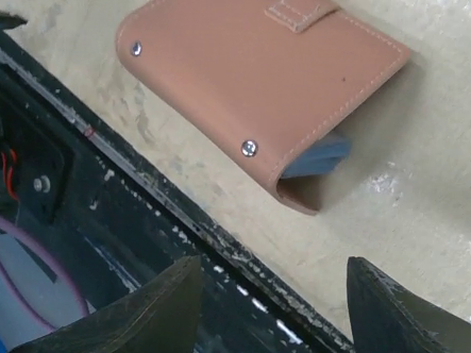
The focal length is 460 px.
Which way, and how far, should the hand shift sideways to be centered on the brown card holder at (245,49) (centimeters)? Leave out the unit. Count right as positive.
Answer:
-1.1
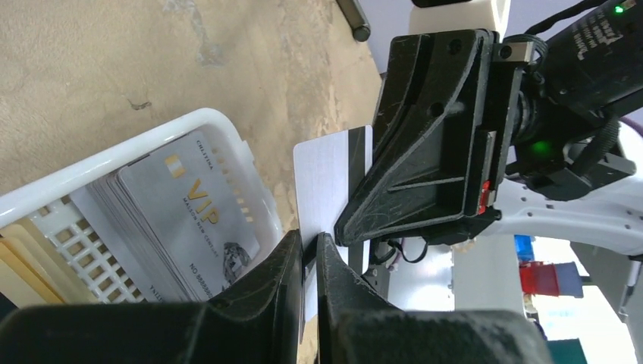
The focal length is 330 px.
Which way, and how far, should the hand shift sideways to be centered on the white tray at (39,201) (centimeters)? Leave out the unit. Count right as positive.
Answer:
-9.0
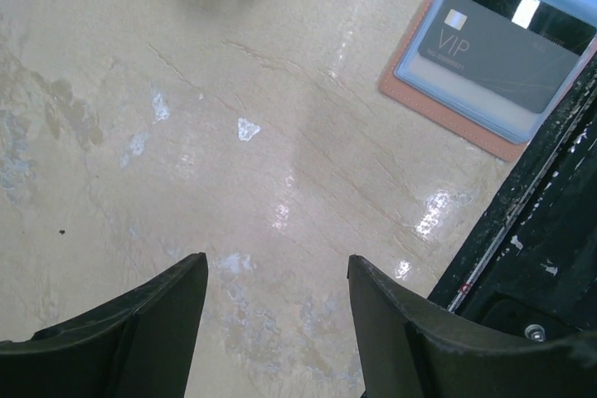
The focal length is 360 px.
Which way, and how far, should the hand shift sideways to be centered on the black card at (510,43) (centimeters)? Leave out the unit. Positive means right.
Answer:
+13.8
